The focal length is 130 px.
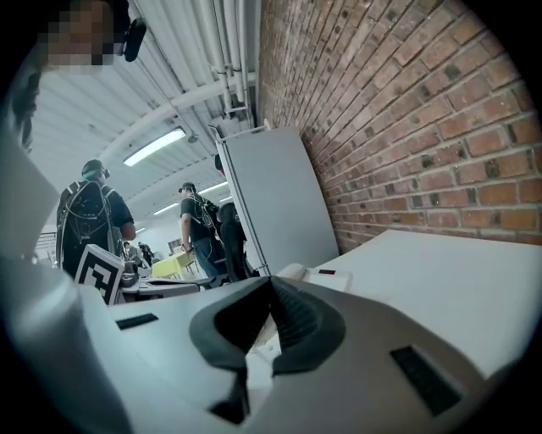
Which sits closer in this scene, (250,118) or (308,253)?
(308,253)

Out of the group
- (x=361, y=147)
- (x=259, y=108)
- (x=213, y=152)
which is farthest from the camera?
(x=213, y=152)

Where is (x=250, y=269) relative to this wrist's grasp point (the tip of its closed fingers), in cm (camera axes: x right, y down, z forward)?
(-18.1, 41.2, 97.1)

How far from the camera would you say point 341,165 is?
1.957 ft

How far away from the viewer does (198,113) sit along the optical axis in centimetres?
155.6

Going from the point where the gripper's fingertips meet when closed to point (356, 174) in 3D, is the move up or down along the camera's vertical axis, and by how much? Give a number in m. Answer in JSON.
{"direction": "up", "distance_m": 0.250}

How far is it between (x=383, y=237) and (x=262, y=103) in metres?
1.833

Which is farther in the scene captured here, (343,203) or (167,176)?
(167,176)

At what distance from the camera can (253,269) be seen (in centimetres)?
109.5

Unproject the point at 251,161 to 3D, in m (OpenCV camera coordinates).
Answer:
(-0.118, -0.330, 0.732)

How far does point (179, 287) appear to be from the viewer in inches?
6.39

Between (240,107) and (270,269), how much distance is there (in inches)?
78.41

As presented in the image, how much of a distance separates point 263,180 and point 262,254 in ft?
1.445

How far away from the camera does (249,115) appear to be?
64.09 inches

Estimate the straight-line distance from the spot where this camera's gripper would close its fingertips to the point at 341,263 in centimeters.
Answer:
37.4

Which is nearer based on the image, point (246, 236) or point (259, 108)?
point (246, 236)

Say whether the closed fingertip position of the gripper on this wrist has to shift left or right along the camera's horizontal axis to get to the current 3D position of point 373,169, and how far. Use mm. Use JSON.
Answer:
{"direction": "right", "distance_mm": 418}

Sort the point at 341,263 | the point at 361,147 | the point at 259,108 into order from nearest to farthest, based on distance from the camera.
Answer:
the point at 341,263
the point at 361,147
the point at 259,108

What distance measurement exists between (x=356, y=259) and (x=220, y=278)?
0.968 m

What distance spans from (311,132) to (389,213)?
25.69 inches

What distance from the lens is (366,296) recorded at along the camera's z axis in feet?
0.691

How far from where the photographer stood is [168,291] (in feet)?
0.479

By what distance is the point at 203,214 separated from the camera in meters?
1.479

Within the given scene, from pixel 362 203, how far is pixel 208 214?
1.548 m

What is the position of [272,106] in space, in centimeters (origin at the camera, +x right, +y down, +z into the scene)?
(0.7, -114.5, 109.5)

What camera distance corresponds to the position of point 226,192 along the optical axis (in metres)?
3.360

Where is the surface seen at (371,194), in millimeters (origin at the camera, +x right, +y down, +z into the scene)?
(438, -96, 477)
